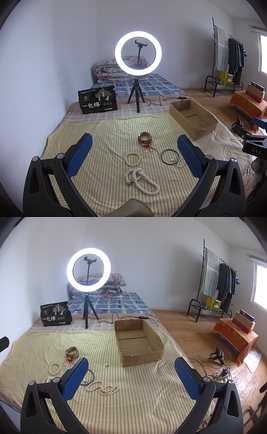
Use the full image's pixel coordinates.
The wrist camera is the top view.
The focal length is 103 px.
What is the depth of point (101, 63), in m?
1.168
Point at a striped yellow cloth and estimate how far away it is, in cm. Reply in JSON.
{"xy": [103, 138], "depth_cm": 41.4}
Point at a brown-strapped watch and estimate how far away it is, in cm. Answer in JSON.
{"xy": [144, 138], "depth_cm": 41.7}
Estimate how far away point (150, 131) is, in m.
0.452
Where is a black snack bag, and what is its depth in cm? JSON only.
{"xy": [97, 100], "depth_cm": 59.6}
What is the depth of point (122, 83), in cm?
121.7
